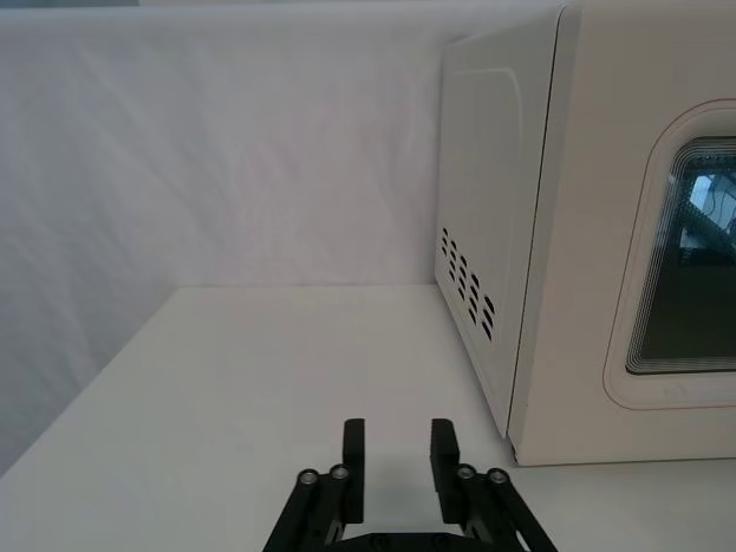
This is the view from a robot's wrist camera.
<question>camera to the spot at column 613, row 423 distance pls
(in centimetres)</question>
<answer>26.0</answer>
<question>i need the depth for the spot at column 483, row 166
(in centimetres)</question>
<answer>31.3</answer>
<question>From the camera's viewpoint, is the spot at column 704, row 23 closer in than the spot at column 469, row 149? Yes or no?</question>
<answer>Yes</answer>
<question>Quick one: the spot at column 451, row 46 or the spot at column 112, row 520, which is farther out from the camera?</question>
<answer>spot at column 451, row 46</answer>
<question>Estimate how far from the lens the spot at column 119, row 427 is. (in centimetres)</question>
<answer>32.4</answer>
